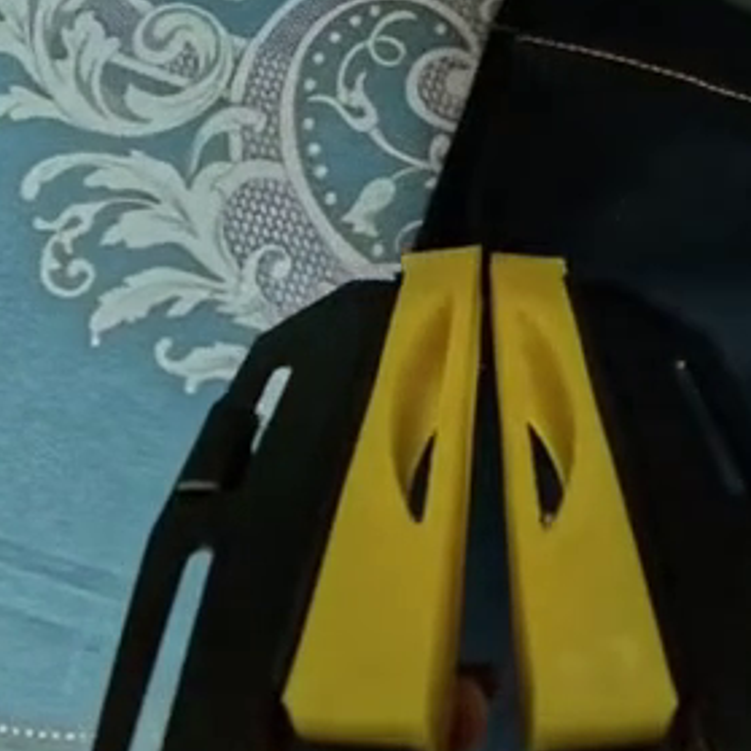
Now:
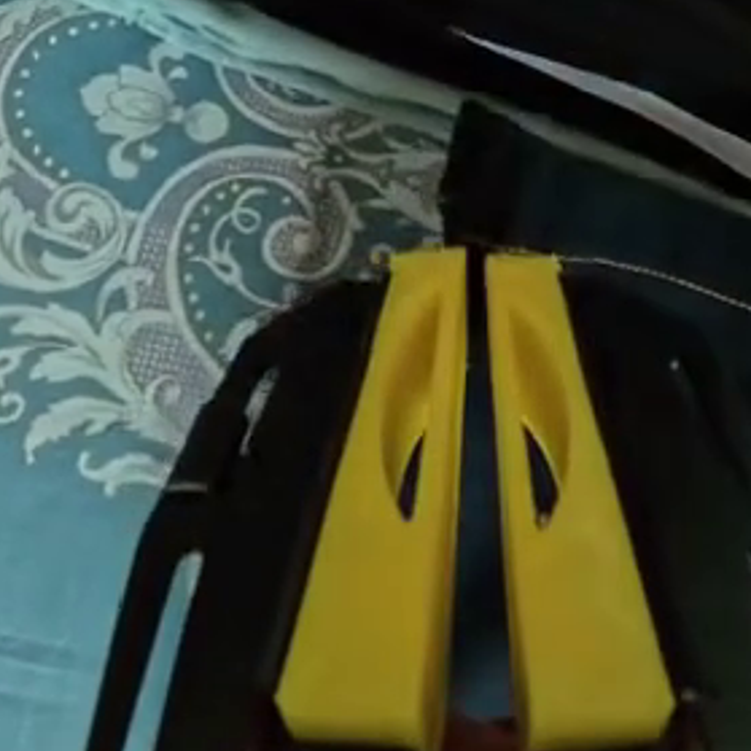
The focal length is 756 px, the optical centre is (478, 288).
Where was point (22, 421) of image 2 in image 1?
[91, 295]
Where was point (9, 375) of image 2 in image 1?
[79, 238]
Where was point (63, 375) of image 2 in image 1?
[144, 240]
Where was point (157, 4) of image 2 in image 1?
out of view
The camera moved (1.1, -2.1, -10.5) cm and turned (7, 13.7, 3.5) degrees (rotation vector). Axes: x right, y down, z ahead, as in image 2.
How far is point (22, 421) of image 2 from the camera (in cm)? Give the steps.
In image 1: (91, 295)
Lens distortion: too large to triangulate
Estimated depth ~ 35.3 cm
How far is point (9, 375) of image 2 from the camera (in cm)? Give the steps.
In image 1: (79, 238)
Lens distortion: too large to triangulate
Estimated depth ~ 35.4 cm
